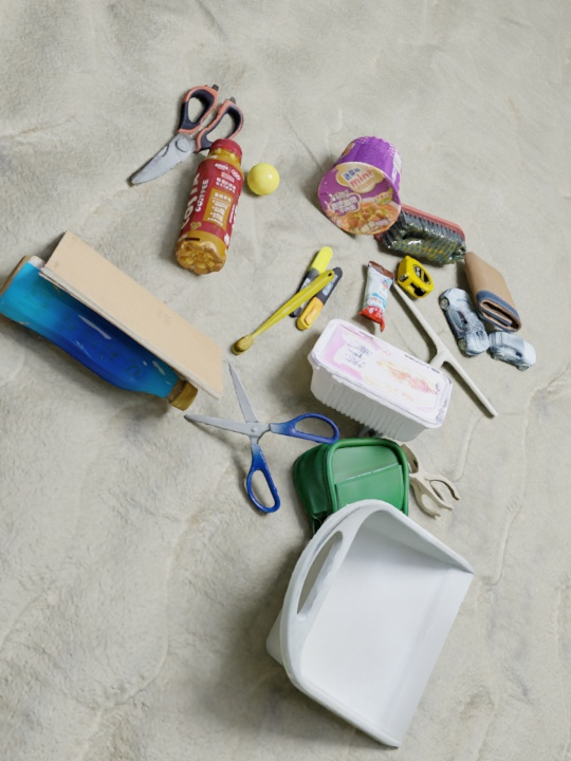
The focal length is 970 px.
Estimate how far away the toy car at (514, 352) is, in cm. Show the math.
Edge pixels: (488, 337), (536, 358)
Physical span ≈ 7.7 cm
Span in pixels = √((536 − 488)² + (358 − 337)²) = 52 px
Distance = focal length × physical span / span in pixels = 970 × 7.7 / 52 = 143.6 cm
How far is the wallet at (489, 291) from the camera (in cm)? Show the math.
Edge pixels: (472, 251), (503, 331)
Physical span ≈ 12.5 cm
Span in pixels = √((503 − 472)² + (331 − 251)²) = 86 px
Distance = focal length × physical span / span in pixels = 970 × 12.5 / 86 = 141.0 cm
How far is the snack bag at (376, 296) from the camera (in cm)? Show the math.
Edge pixels: (386, 268), (378, 330)
Physical span ≈ 8.4 cm
Span in pixels = √((386 − 378)² + (330 − 268)²) = 63 px
Distance = focal length × physical span / span in pixels = 970 × 8.4 / 63 = 129.3 cm
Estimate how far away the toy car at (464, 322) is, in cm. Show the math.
Edge pixels: (449, 288), (479, 354)
Physical span ≈ 10.4 cm
Span in pixels = √((479 − 449)² + (354 − 288)²) = 72 px
Distance = focal length × physical span / span in pixels = 970 × 10.4 / 72 = 140.1 cm
